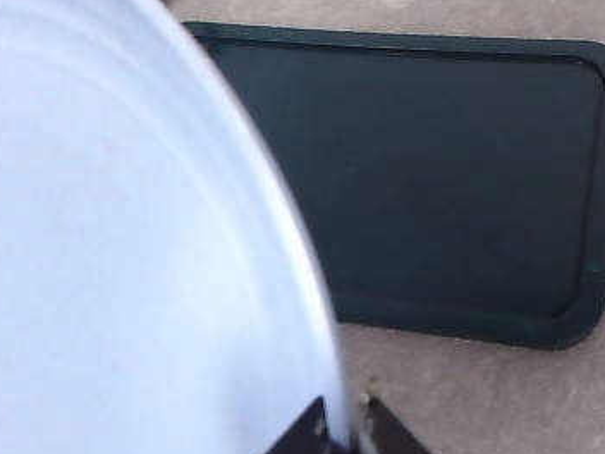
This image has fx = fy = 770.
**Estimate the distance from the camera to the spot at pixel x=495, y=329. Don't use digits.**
three hundred forty-seven millimetres

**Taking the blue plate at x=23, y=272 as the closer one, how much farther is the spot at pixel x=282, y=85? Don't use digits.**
two hundred sixty-three millimetres

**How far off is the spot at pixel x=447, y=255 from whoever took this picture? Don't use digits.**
three hundred sixty-nine millimetres

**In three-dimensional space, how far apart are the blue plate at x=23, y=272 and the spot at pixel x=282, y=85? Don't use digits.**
two hundred eighty-two millimetres

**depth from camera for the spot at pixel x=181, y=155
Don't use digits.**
one hundred forty-nine millimetres

